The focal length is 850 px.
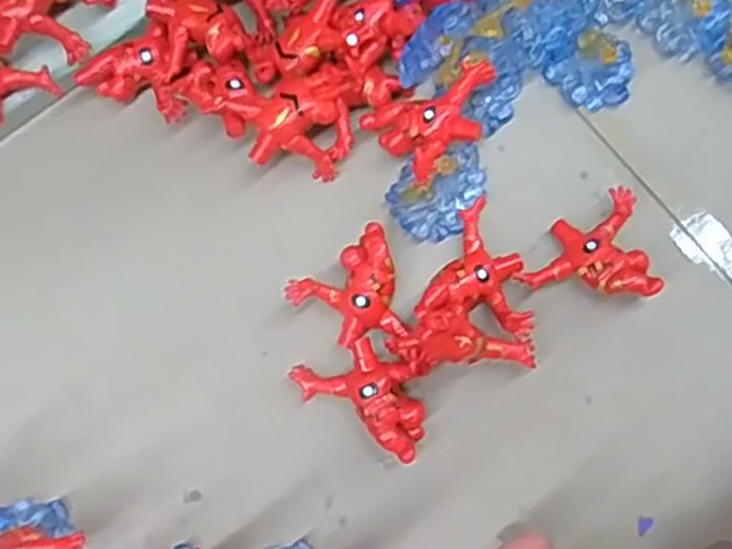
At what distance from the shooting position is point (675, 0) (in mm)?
301

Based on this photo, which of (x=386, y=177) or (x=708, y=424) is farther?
(x=386, y=177)

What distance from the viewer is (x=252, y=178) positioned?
12.46 inches

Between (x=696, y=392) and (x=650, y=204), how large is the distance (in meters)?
0.068

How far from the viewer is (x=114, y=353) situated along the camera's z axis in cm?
30.5

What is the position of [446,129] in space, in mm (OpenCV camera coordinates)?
(28, -51, 294)

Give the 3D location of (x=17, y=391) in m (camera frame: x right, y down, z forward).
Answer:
(-0.121, 0.041, 0.308)

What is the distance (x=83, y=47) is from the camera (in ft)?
1.050

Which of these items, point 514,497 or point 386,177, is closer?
point 514,497

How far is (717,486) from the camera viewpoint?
276 millimetres

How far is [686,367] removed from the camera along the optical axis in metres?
0.285

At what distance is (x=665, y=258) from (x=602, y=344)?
0.039 m

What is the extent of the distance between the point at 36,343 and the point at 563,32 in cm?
21.9

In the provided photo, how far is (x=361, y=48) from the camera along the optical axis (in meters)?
0.297

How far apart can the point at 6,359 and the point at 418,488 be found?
0.151 m

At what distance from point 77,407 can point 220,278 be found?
6.6 centimetres

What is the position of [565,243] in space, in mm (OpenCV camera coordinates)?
(70, -11, 294)

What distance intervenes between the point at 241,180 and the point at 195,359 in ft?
0.221

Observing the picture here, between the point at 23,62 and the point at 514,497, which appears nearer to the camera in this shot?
the point at 514,497

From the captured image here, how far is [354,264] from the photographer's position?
294mm

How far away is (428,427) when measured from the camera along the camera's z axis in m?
0.291
